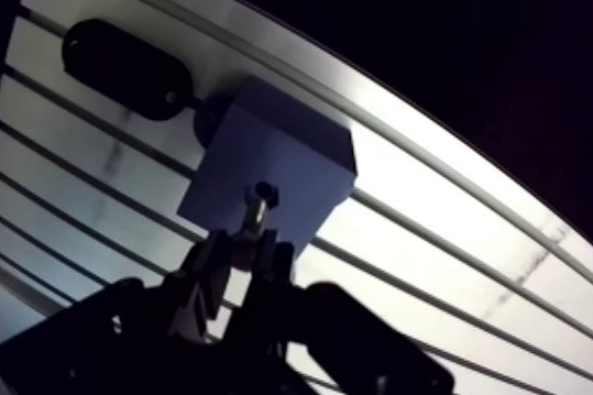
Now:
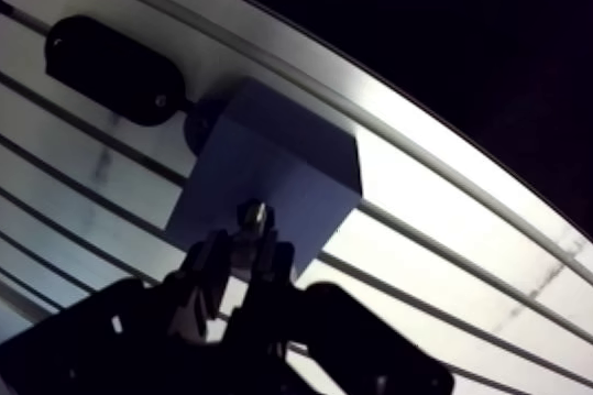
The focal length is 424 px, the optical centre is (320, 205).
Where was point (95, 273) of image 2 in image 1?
[104, 263]
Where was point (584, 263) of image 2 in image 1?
[569, 250]
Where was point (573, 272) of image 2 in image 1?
[558, 259]
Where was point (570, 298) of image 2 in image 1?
[556, 285]
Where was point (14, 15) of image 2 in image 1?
[32, 18]
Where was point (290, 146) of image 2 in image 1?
[291, 136]
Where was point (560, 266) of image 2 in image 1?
[545, 253]
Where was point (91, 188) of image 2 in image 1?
[103, 181]
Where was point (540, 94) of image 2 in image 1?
[520, 90]
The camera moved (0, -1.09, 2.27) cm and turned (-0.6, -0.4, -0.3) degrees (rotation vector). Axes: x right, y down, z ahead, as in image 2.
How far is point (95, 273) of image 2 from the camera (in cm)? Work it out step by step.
Match in image 1: (104, 263)
Lens distortion: too large to triangulate
Depth by eye ≈ 31.8 cm
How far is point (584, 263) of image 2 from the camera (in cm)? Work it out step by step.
Match in image 1: (569, 250)
Lens distortion: too large to triangulate
Depth by eye ≈ 30.0 cm
